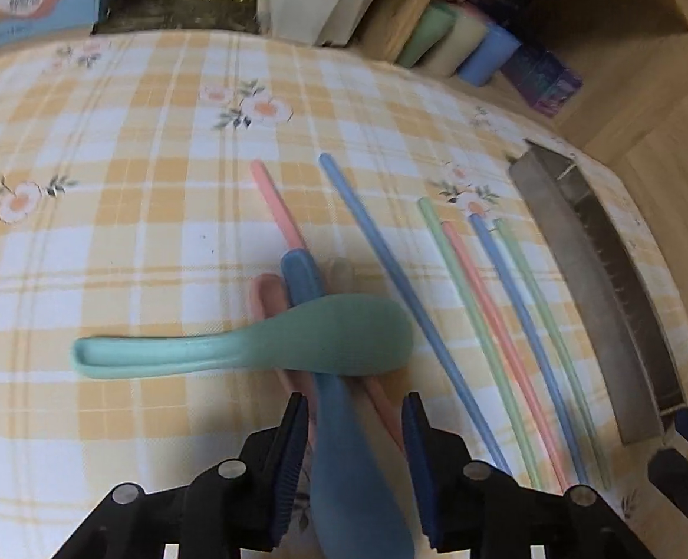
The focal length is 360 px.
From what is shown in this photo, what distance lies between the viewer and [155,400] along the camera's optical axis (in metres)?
0.13

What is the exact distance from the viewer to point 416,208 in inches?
9.28

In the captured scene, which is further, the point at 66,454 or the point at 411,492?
the point at 411,492

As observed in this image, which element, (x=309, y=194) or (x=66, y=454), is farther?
(x=309, y=194)

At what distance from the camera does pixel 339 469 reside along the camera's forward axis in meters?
0.12

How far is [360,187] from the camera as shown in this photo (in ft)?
0.74

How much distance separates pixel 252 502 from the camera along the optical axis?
0.216 ft

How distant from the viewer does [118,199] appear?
163 millimetres

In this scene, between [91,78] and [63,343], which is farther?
[91,78]

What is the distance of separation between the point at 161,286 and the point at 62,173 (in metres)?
0.10

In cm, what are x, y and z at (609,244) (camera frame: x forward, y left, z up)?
(29.0, -26.4, 4.1)

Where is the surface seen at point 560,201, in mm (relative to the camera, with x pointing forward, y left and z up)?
(260, -179, 68)

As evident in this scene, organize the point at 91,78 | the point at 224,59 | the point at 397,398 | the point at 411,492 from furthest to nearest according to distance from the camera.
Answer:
the point at 224,59, the point at 91,78, the point at 397,398, the point at 411,492

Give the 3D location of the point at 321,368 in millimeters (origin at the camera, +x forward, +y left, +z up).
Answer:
(140, 9, -35)

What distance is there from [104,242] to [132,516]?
0.451 ft

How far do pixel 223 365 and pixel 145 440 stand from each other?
1.81 inches

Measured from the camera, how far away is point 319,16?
0.32m

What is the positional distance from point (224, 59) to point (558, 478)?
399mm

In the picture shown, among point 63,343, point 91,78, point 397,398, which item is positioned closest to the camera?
point 63,343

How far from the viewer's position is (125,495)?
0.197 feet

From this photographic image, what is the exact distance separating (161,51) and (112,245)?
0.690 feet

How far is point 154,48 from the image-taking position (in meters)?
0.24

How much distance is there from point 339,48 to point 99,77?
0.28m
